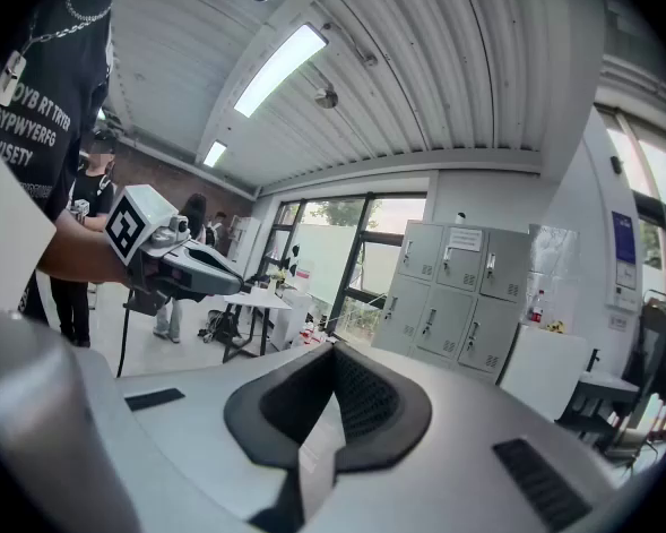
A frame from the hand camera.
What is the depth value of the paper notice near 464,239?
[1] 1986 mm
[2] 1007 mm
2

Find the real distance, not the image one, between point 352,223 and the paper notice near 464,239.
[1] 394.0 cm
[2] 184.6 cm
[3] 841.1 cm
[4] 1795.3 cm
2

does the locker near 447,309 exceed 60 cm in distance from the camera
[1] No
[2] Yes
2

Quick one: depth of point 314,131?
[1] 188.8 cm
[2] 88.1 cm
1

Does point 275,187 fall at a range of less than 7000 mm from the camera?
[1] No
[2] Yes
2

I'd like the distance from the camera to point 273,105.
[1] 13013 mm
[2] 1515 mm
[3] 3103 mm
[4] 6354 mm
2

